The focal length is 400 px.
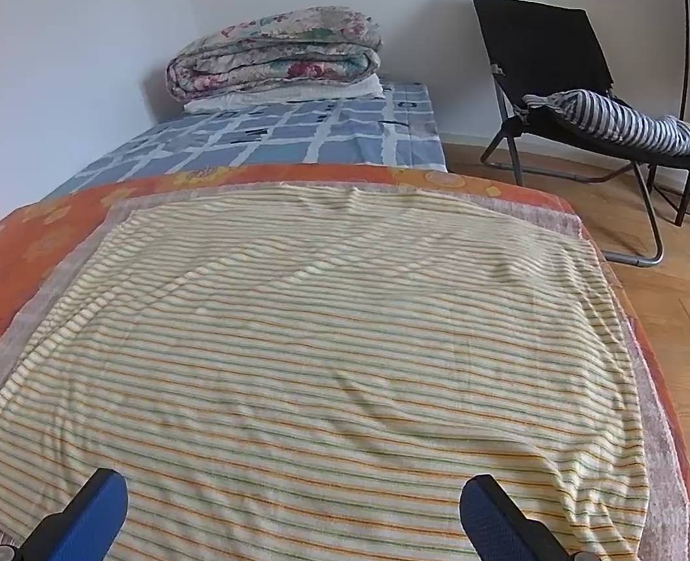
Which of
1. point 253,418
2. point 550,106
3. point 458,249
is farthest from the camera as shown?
point 550,106

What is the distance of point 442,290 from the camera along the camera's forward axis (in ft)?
1.135

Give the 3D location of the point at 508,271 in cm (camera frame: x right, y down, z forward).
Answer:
(15.9, -1.3, 37.0)

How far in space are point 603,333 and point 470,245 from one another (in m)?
0.162

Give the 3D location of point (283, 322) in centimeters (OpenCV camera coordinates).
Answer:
(-4.9, 3.3, 31.8)

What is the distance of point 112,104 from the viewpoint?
1.101 metres

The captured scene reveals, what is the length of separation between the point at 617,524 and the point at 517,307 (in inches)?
7.84

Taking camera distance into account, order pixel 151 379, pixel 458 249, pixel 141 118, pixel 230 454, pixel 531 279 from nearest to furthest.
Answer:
1. pixel 230 454
2. pixel 151 379
3. pixel 531 279
4. pixel 458 249
5. pixel 141 118

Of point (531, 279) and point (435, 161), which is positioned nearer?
point (531, 279)

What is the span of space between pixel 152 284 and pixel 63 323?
101mm

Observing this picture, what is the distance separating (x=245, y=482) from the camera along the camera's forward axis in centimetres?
20.8

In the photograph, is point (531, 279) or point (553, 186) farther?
point (553, 186)

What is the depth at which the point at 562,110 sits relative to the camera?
796 mm

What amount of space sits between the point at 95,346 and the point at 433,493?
29.7 centimetres

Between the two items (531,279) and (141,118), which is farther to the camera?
(141,118)

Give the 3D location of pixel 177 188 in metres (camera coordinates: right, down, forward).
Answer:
(-0.270, -0.162, 0.616)

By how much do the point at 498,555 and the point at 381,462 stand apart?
0.496 feet

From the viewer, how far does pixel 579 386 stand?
26.4cm

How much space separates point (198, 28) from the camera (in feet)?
5.073

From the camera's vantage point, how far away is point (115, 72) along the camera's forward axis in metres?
1.084

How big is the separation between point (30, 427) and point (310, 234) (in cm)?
32.8

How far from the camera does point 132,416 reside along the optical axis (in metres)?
0.245

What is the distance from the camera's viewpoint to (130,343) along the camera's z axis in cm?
30.4
